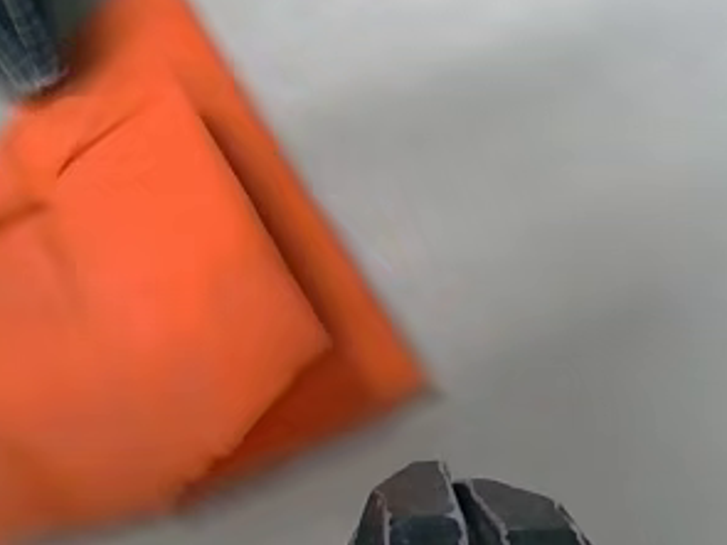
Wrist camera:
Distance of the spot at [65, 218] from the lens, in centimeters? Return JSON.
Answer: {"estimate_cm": 15.5}
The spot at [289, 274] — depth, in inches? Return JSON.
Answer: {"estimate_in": 5.2}
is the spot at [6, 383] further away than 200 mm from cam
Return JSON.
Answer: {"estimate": false}
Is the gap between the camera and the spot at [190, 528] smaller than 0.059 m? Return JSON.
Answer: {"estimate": false}
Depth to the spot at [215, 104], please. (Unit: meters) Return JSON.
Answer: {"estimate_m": 0.171}
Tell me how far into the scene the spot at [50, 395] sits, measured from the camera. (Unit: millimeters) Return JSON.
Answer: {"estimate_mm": 130}
